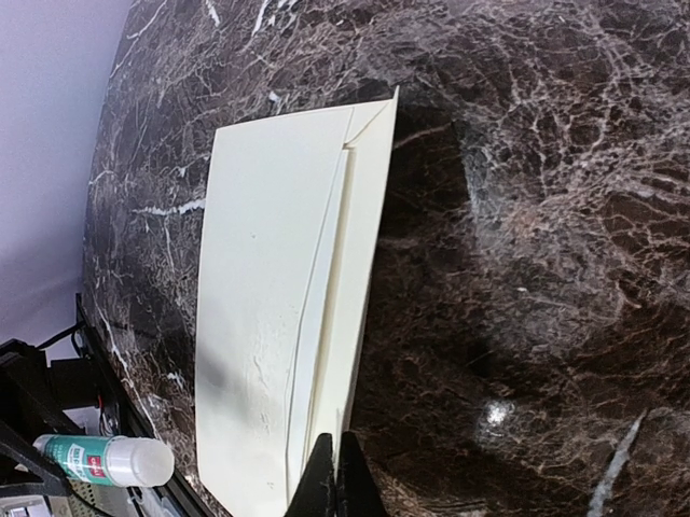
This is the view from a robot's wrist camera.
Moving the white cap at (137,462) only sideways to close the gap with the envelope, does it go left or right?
right

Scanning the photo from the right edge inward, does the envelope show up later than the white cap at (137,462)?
no

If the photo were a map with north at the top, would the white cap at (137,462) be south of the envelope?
yes

